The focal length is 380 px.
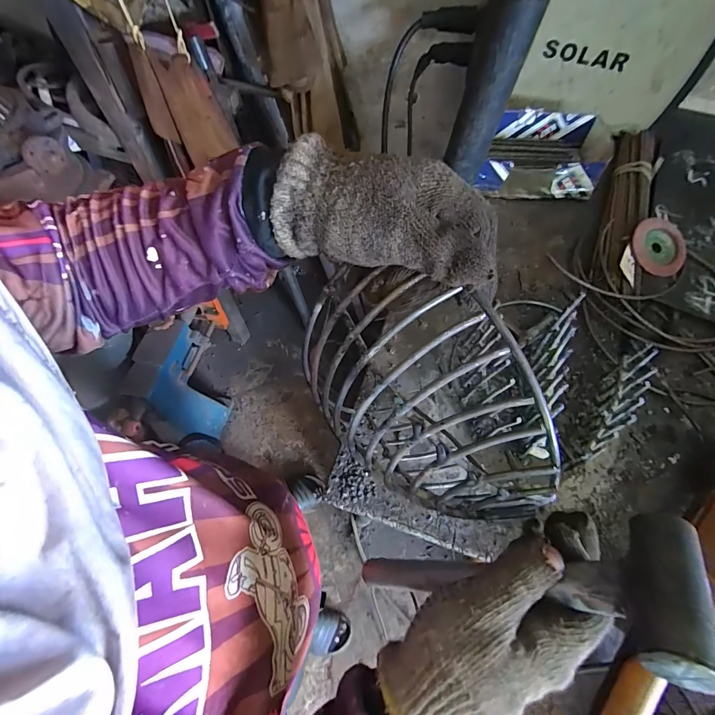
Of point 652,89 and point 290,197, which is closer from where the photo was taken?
point 290,197

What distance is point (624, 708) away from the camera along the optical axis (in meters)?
0.302

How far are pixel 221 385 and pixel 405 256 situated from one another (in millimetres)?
1314

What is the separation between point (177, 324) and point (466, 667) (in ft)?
3.358

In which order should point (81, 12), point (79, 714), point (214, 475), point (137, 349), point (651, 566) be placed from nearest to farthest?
point (79, 714) < point (651, 566) < point (214, 475) < point (81, 12) < point (137, 349)

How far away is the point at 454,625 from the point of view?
0.689ft

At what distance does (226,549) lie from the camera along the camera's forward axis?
264 millimetres

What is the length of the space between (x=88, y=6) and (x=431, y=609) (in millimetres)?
895

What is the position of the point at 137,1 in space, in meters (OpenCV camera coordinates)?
(-0.373, -0.605, 0.641)

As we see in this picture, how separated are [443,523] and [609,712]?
183mm

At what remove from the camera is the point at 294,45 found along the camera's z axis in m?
0.729

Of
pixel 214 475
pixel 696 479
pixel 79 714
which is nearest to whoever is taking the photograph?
pixel 79 714

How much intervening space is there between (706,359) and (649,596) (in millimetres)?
458

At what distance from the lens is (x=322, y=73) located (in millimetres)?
830

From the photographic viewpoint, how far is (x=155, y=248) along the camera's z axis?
0.258 meters

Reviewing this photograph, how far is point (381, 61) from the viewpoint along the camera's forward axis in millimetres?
906

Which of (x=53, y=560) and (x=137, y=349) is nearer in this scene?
(x=53, y=560)

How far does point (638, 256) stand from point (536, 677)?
54.8 cm

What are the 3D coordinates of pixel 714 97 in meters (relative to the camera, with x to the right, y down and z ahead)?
(0.698, -0.509, 0.738)

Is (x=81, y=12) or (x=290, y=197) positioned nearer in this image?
(x=290, y=197)

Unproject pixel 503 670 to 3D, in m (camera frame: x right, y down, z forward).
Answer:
(0.076, 0.163, 0.196)

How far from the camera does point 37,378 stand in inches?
7.39

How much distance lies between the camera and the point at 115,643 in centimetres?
16.0
